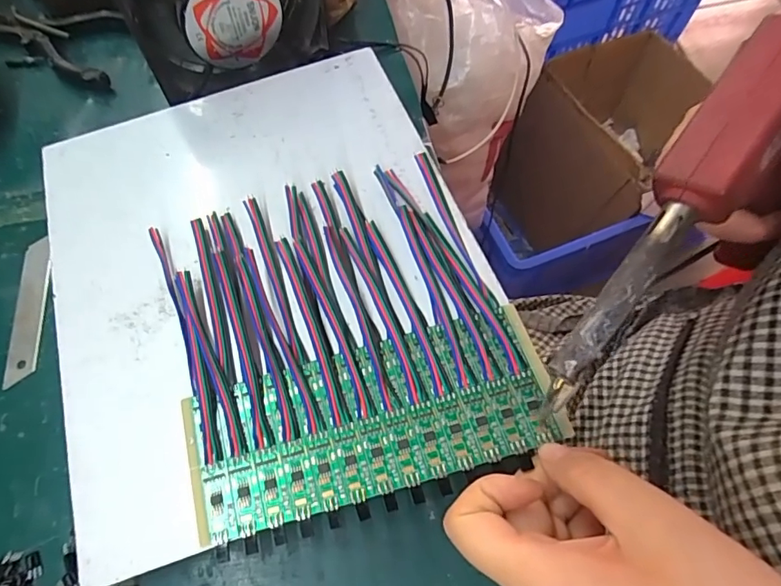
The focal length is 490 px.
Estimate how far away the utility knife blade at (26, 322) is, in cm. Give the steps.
Endpoints: (42, 237), (18, 383)
True size ≈ 9.0 cm
Size in pixels = √((42 - 18)² + (383 - 237)²) = 148 px
Distance from the camera = focal length · true size / size in pixels = 490 · 9.0 / 148 = 29.8 cm
